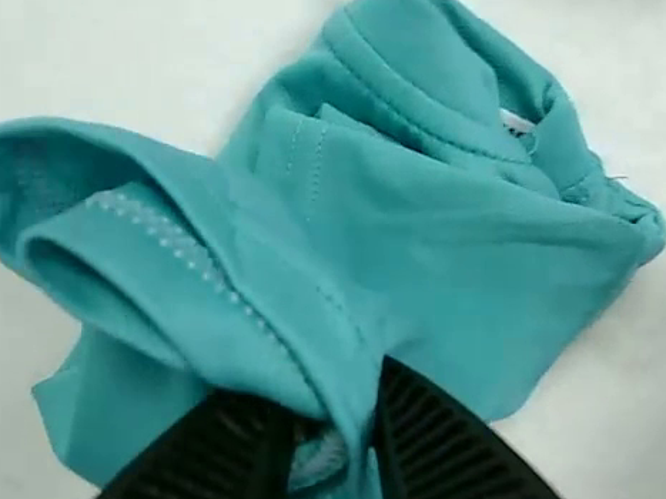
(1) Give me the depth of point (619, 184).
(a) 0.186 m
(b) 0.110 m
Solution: (a) 0.186 m
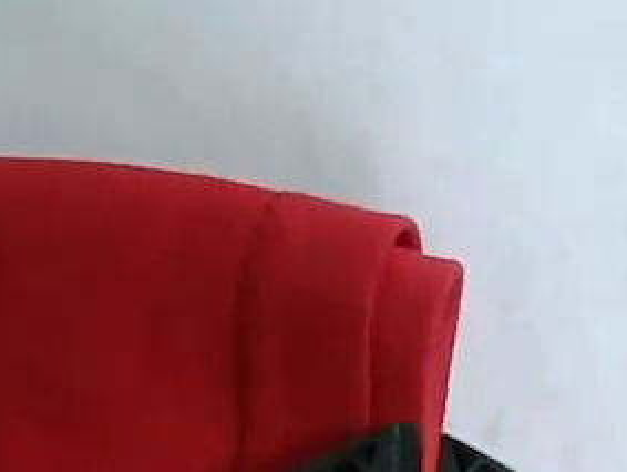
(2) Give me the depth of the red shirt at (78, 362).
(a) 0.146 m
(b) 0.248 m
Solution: (a) 0.146 m
